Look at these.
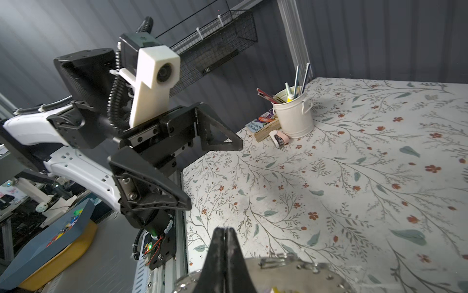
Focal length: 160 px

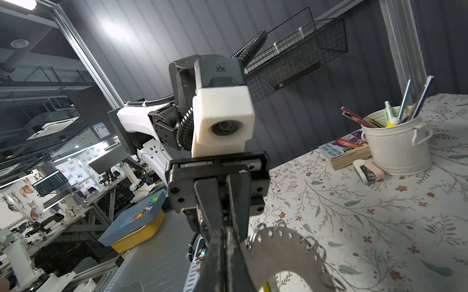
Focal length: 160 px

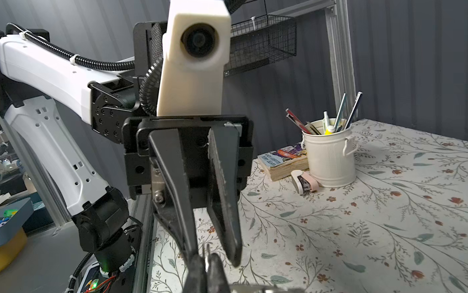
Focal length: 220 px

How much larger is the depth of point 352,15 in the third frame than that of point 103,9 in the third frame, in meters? 0.160 metres
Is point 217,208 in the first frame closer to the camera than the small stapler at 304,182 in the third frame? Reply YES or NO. YES
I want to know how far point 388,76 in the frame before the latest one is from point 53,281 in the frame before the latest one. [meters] 1.477 metres
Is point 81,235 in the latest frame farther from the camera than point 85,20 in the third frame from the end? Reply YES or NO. NO
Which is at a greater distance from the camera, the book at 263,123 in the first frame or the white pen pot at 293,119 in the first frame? the book
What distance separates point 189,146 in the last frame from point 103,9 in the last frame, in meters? 0.629 metres
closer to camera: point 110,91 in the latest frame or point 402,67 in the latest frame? point 110,91 in the latest frame
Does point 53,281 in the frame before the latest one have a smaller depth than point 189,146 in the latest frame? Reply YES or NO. NO
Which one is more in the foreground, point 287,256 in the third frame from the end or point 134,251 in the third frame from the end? point 287,256 in the third frame from the end
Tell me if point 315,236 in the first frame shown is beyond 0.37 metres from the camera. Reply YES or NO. NO
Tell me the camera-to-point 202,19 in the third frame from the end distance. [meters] 0.596 metres
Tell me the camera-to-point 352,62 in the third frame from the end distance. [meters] 0.575 metres
